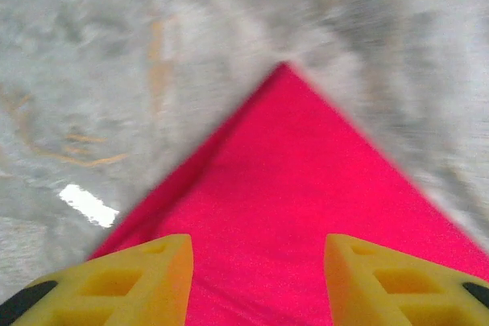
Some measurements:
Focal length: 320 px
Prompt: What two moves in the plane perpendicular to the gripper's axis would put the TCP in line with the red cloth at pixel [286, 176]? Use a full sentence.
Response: In gripper coordinates, pointing the fingers straight at the red cloth at pixel [286, 176] calls for a shift of 0.6 inches to the right and 0.8 inches down.

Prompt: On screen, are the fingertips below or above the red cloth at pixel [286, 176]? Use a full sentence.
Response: In the frame, the fingertips are below the red cloth at pixel [286, 176].

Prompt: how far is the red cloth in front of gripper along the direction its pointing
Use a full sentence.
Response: Along the gripper's pointing direction, the red cloth lies ahead of the fingertips by 2.8 inches.

